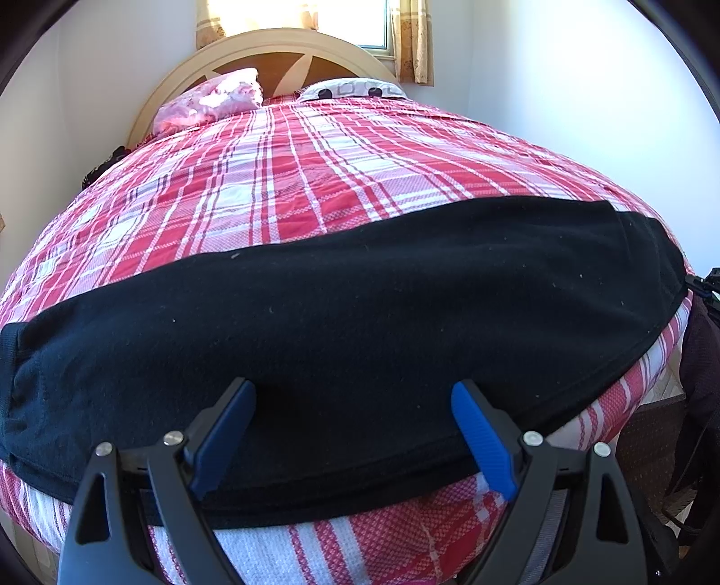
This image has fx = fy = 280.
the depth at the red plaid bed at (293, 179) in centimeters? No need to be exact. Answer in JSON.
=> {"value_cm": 28}
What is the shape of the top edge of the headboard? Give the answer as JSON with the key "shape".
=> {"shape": "arched"}
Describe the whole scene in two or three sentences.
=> The view is of a bedroom with pale walls, where a bed with a plaid cover has a dark cloth item laid across its near end. Two pillows rest by a curved headboard, with a curtained window behind it. Gripper jaws with blue pads reach in from the bottom of the view.
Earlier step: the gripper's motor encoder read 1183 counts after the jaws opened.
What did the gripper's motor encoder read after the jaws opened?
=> The motor encoder read 1183 counts.
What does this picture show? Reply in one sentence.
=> A piece of black fabric is spread across a bed with a red and white plaid cover, with two gripper jaws in the foreground.
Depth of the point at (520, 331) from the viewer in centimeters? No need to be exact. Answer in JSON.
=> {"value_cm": 11}
